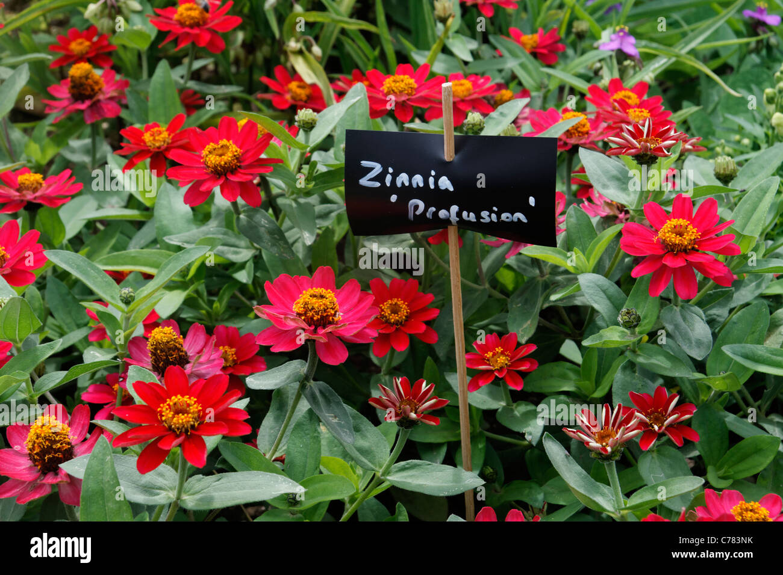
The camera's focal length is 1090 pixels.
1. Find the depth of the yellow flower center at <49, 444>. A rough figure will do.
Approximately 19 inches.
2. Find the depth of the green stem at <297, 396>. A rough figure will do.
Approximately 19 inches.
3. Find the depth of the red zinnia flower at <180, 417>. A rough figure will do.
Approximately 17 inches.
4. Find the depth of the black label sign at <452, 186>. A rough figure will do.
Approximately 19 inches.
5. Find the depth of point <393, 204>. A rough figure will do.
Approximately 19 inches.
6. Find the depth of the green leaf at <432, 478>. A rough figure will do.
Approximately 19 inches.
